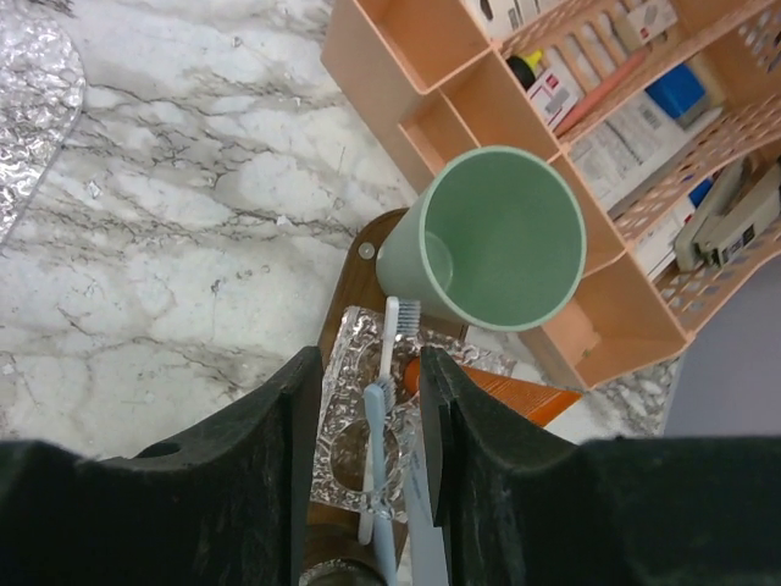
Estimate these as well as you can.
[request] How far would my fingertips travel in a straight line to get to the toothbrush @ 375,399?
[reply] Distance is 9.2 cm.
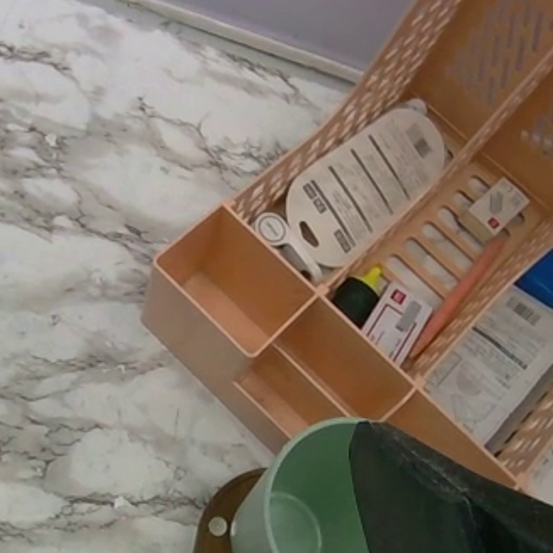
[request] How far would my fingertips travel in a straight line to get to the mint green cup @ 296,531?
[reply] Distance is 29.3 cm.
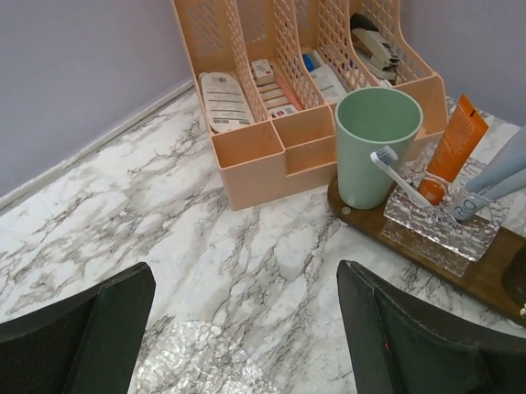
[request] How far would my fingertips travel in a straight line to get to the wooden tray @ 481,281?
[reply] Distance is 34.5 cm.
